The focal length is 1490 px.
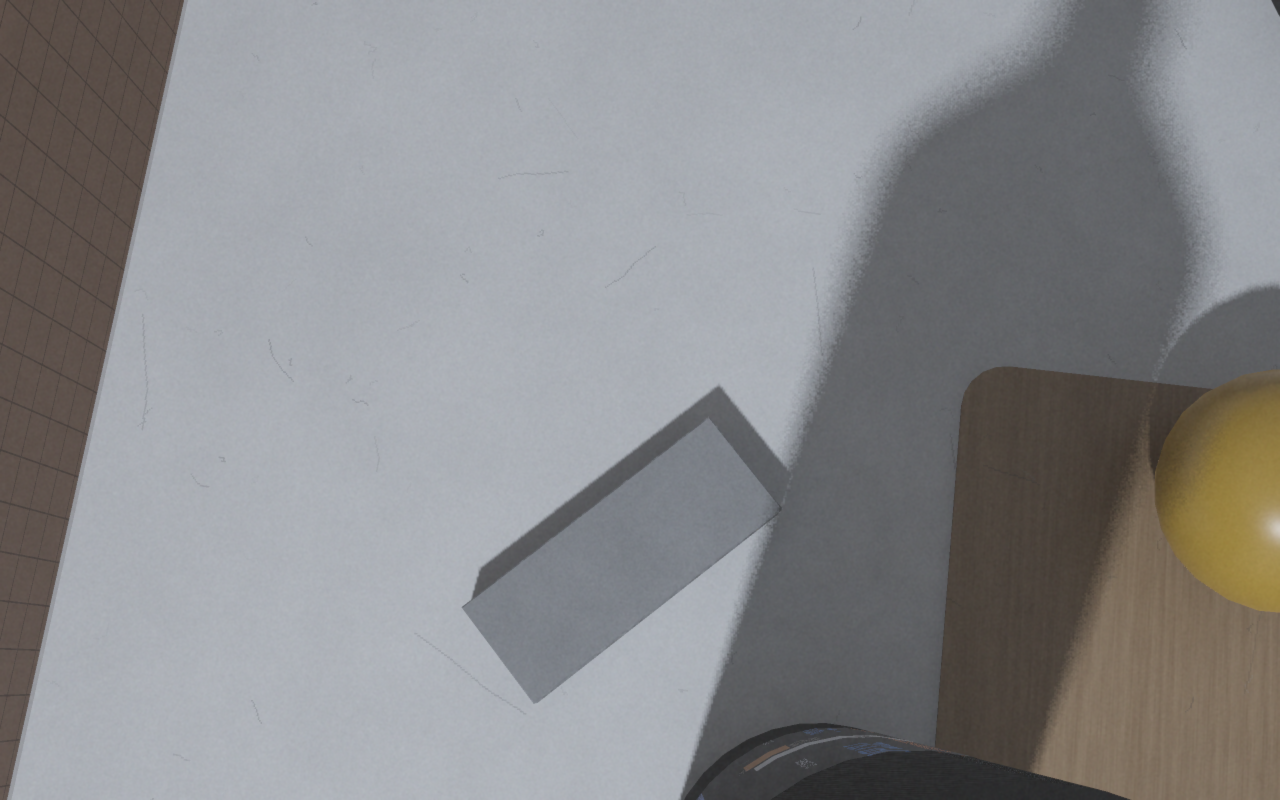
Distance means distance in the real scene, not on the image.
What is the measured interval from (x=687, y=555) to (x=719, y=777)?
6.7 cm

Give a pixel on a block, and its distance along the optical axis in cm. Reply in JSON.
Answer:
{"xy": [621, 560], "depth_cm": 41.1}

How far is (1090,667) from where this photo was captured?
421 mm

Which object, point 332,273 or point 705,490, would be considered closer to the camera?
point 705,490

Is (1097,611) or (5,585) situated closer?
(1097,611)

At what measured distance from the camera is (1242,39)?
17.96 inches

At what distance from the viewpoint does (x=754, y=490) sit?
1.360ft

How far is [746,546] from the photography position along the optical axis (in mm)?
428

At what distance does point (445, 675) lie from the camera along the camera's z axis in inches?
16.61

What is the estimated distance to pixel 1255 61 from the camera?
17.90 inches

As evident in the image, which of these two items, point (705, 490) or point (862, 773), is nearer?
point (862, 773)

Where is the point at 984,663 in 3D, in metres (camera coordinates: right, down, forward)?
(0.098, 0.075, 0.421)

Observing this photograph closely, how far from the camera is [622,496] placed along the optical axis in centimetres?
41.4

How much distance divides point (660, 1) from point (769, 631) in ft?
0.638

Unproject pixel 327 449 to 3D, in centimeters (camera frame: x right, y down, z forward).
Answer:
(-9.1, 1.4, 43.4)

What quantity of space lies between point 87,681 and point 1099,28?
35.7cm

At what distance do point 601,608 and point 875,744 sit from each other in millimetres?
130

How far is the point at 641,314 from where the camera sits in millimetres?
441
